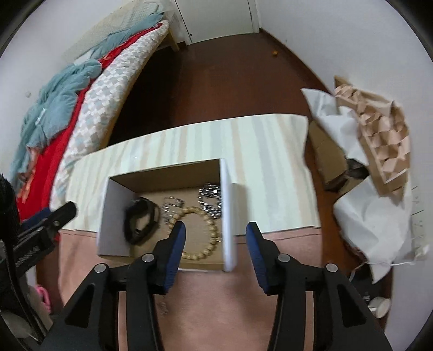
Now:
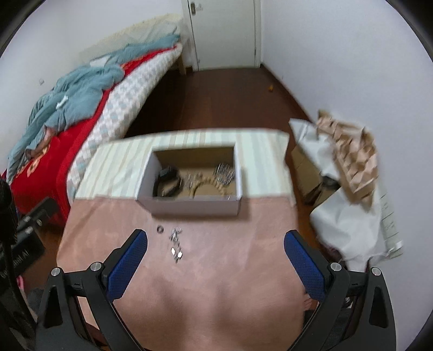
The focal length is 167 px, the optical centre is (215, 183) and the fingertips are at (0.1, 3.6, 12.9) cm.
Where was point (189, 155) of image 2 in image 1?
[163, 175]
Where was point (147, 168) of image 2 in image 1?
[105, 209]
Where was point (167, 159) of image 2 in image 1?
[136, 184]
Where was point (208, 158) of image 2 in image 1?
[190, 177]
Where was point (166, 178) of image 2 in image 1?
[137, 211]
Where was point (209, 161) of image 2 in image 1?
[192, 180]
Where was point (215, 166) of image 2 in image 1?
[201, 187]
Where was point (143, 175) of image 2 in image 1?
[102, 220]
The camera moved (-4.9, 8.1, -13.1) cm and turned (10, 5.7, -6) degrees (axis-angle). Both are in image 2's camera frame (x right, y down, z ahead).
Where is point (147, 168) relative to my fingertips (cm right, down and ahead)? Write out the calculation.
Match in image 1: (105, 209)
Lens distortion: too large to triangulate
Depth ~ 31.3 cm
Right of the camera ~ -13.4 cm
Down from the camera ~ -3.1 cm
Offset = (right, down, depth) - fingertips = (-13.4, -3.1, 31.3) - (0.1, 3.6, 12.9) = (-13.5, -6.7, 18.4) cm
If I closed now, would that point be between the fingertips? no
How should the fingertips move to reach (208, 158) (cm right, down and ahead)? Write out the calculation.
Match in image 1: (190, 177)
Lens distortion: small
With the camera's turn undone = (190, 177) rotated by (-10, -5.7, 6) degrees = (172, 203)
Shift in y = 203 - 158 = 45 px
Pixels from centre = 203 - 183 = 20 px
Depth = (focal length * move down - pixels from centre * move ahead) / shift = (167 * 8.1 - 20 * (-13.1)) / 45 = (1352.7 - (-262)) / 45 = 1614.7 / 45 = 35.9 cm
Right of the camera = (x - centre x) * depth / focal length = (208 - 215) * 35.9 / 167 = -1.5 cm
Down from the camera = (y - centre y) * depth / focal length = (158 - 183) * 35.9 / 167 = -5.4 cm
Offset = (right, down, depth) - fingertips = (-1.5, -5.4, 35.9) - (0.1, 3.6, 12.9) = (-1.6, -9.0, 23.0) cm
If I closed now, would that point be between the fingertips? no
